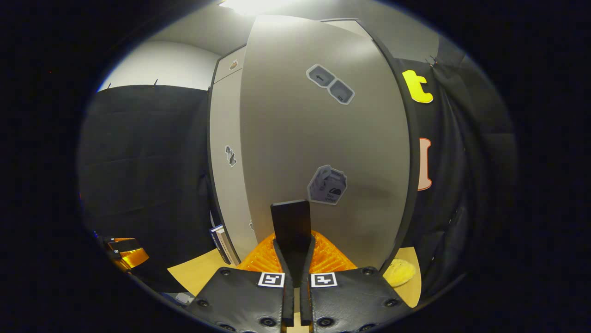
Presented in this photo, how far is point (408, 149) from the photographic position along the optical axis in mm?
179

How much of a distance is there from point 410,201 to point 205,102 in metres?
1.504

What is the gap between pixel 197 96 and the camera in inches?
39.79

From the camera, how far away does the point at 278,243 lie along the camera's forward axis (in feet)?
0.348

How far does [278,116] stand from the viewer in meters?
0.124

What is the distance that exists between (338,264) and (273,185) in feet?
0.301

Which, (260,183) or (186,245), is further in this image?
(186,245)

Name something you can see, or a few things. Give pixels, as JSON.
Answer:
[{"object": "wooden table", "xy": [194, 273]}]

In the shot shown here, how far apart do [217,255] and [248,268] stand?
1007 mm

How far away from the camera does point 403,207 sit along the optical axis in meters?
0.194

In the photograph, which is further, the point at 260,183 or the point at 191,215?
the point at 191,215

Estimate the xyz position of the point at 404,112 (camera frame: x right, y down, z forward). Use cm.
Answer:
(16.7, -10.2, 17.1)

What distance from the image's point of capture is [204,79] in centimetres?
124.8

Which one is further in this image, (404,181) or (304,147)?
(404,181)

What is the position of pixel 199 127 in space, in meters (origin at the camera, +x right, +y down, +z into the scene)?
(-0.833, -0.406, 1.017)

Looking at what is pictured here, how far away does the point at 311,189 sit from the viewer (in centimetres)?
13.8

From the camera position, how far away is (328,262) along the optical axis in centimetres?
7.7

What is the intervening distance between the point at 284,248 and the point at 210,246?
1448 millimetres
